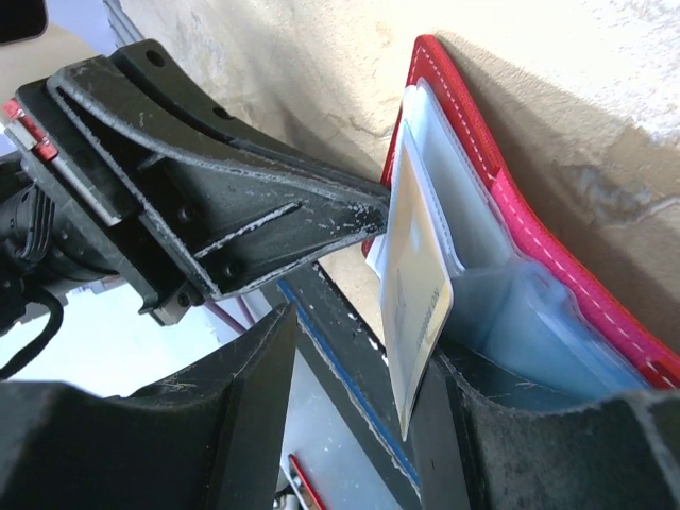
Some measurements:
**Is the wallet near column 544, row 266 positioned on the right of my jaws? Return JSON.**
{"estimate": true}

**If the tan-gold credit card near column 417, row 254 stays perfectly still, does the gripper have to move to the right to line up with it? Return JSON.**
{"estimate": true}

